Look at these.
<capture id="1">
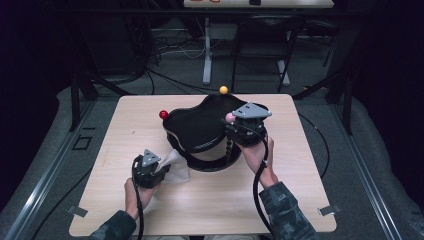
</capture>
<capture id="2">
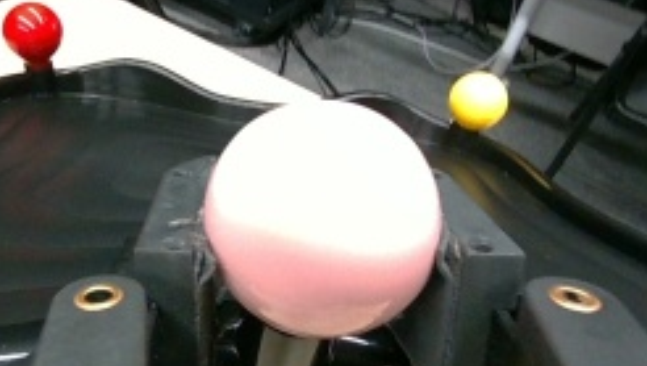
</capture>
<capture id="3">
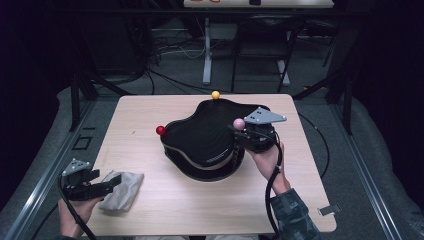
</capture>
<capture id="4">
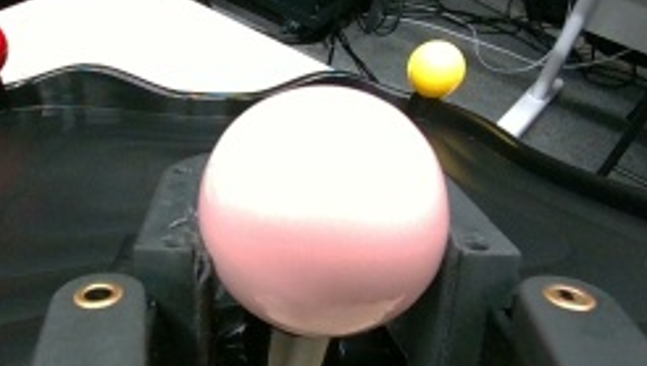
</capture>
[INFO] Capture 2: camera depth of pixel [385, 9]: 2.13 metres
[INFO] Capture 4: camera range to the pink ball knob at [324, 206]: 0.07 metres
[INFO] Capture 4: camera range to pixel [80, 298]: 0.07 metres
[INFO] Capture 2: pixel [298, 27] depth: 1.88 metres
